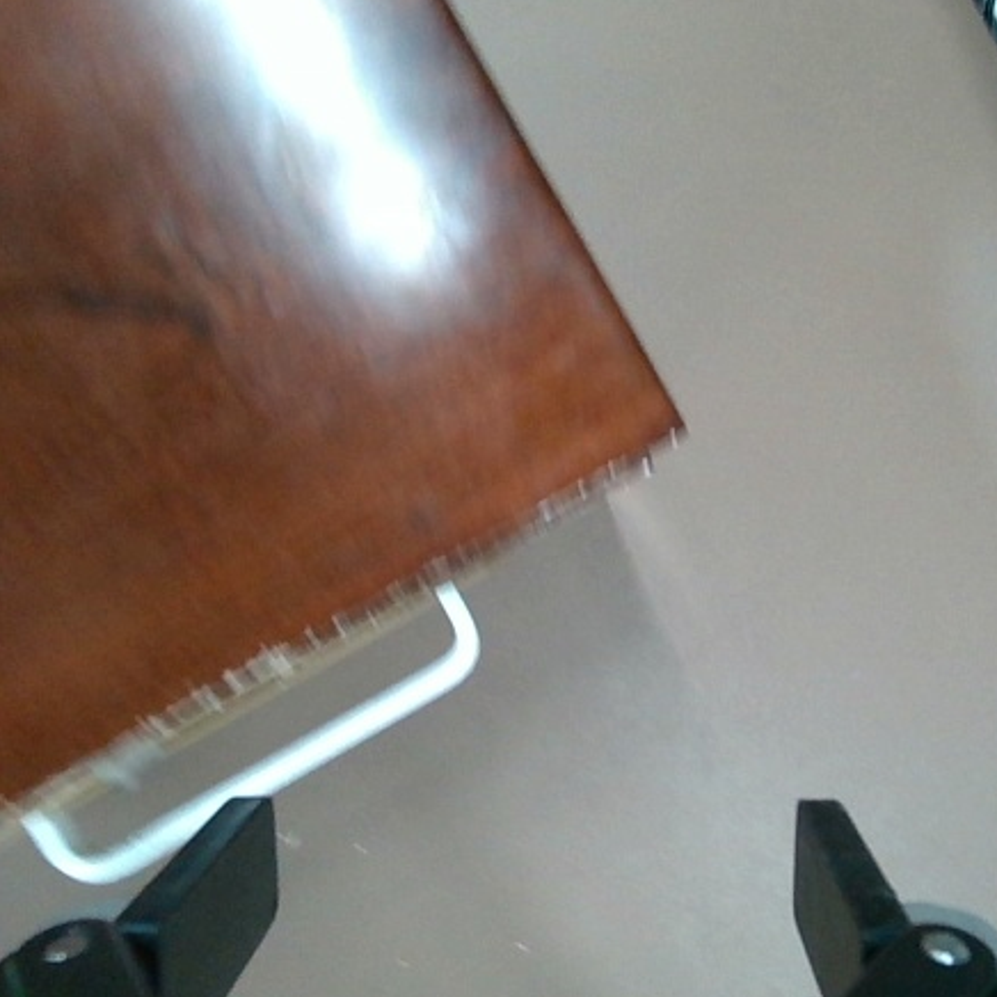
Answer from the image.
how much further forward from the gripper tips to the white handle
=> 12.9 cm
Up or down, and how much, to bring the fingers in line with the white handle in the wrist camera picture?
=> 6.9 cm down
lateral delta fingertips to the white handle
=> 14.9 cm left
